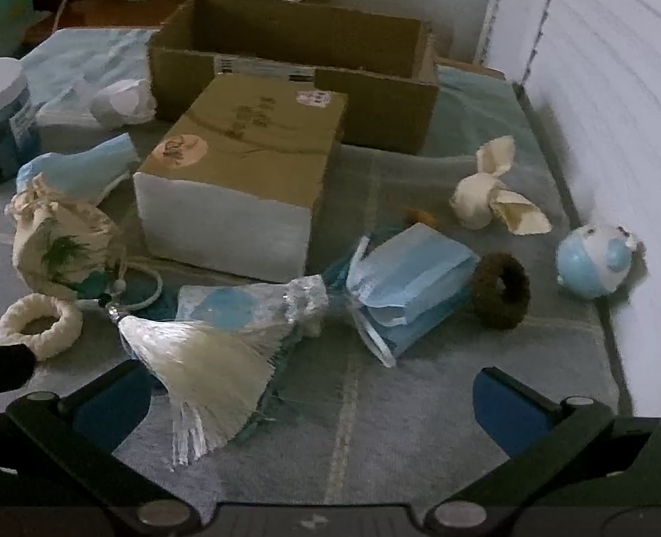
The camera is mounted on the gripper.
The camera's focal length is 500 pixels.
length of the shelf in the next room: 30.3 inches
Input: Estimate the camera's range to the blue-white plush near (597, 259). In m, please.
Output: around 0.268 m
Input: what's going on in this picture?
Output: a gripper is facing a grey cloth-covered surface scattered with cardboard boxes and small items like a tassel, fuzzy rings and a round blue and white thing.
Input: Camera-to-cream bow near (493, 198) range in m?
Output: around 0.300 m
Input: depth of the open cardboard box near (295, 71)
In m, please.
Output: around 0.343 m
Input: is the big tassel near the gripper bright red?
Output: no, the tassel is white.
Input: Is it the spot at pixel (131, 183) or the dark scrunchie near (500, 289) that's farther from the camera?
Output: the spot at pixel (131, 183)
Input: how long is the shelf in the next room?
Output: the shelf in the next room is 30.3 inches long.
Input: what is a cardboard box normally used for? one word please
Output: storage
